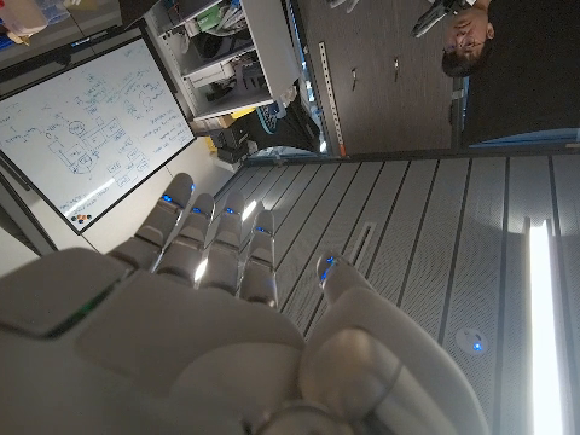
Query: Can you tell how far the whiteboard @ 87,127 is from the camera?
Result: I'd estimate 1623mm.
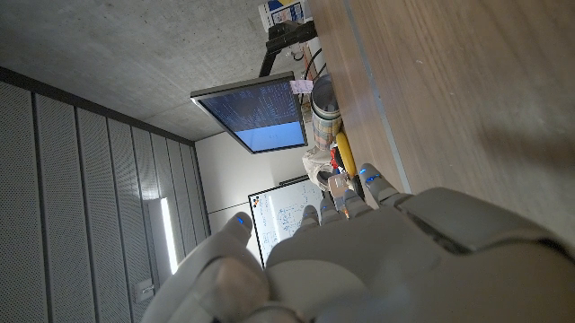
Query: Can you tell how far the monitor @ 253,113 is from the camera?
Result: I'd estimate 830mm.
